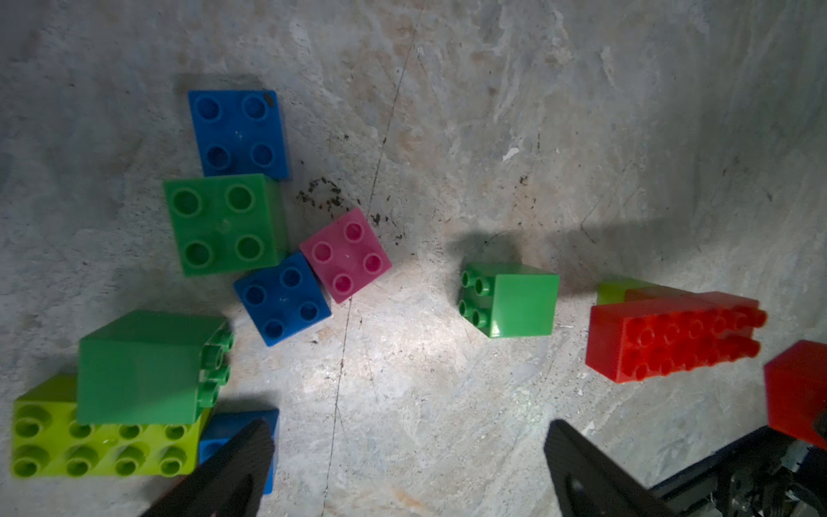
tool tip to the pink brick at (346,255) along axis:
6.2 cm
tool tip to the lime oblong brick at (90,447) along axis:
1.3 cm
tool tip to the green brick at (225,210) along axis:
3.6 cm
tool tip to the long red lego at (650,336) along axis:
5.0 cm
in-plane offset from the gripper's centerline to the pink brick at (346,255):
left by 3.0 cm and up by 2.9 cm
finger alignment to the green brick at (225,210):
left by 6.4 cm and up by 5.8 cm
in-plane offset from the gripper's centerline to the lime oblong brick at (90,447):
left by 13.3 cm and down by 3.1 cm
